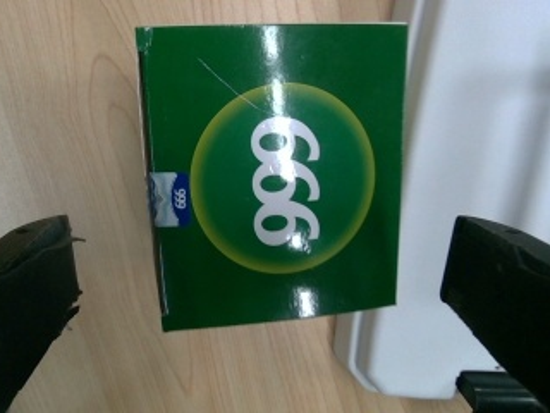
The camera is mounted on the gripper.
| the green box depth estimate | 100 millimeters |
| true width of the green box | 73 millimeters |
